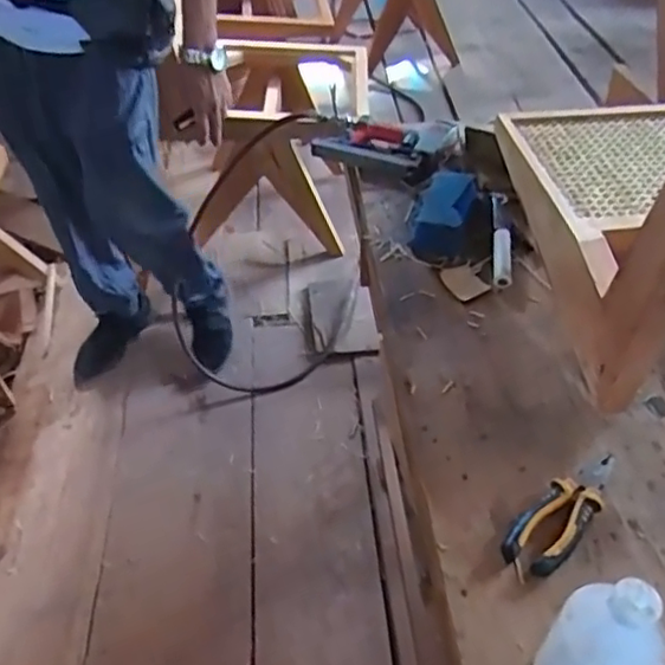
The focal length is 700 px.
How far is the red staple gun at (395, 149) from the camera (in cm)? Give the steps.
Edges: (310, 148), (461, 150)
Physical span ≈ 25.2 cm
Span in the image = √((461 - 310)² + (150 - 148)²) = 151 px
Depth = focal length · physical span / span in the image = 700 · 25.2 / 151 = 116.8 cm
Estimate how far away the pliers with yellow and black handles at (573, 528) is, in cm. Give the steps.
Edges: (612, 455), (508, 564)
Physical span ≈ 14.6 cm
Span in the image = √((612 - 508)² + (564 - 455)²) = 151 px
Depth = focal length · physical span / span in the image = 700 · 14.6 / 151 = 67.7 cm
